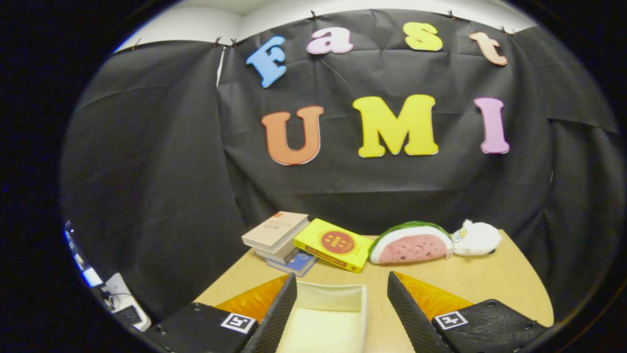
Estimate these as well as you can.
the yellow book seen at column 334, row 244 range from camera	0.614 m
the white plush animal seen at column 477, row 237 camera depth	0.432 m
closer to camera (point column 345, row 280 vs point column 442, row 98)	Point column 345, row 280
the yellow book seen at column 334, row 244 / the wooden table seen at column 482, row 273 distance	0.529 m
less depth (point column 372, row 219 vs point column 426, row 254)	Point column 426, row 254
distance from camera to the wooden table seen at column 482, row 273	0.340 m
